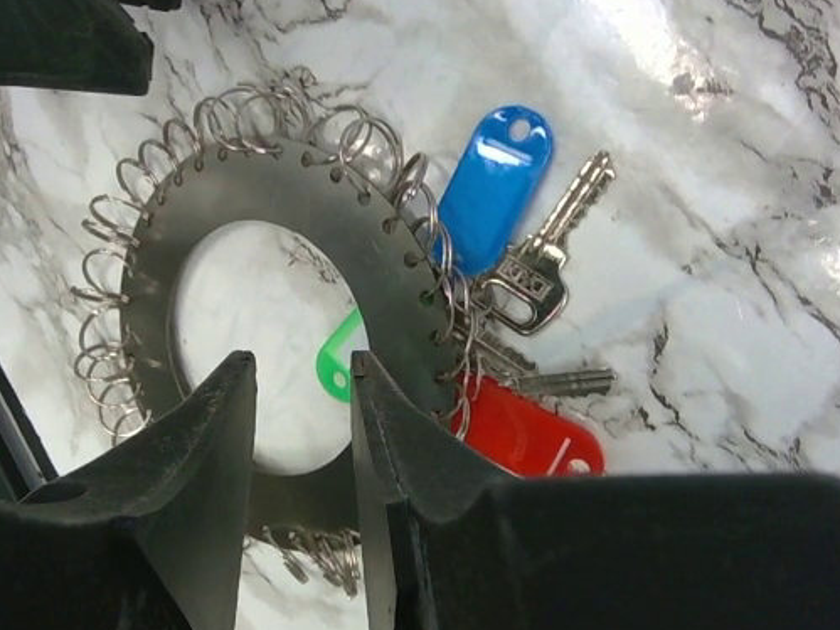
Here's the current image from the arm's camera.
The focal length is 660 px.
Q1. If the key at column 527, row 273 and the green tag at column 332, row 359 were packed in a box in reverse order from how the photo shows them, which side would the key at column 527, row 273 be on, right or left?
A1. Left

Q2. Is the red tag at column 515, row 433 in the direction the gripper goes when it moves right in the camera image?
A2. Yes

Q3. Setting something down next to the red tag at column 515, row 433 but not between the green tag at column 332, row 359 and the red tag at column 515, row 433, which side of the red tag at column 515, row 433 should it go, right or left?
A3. Right

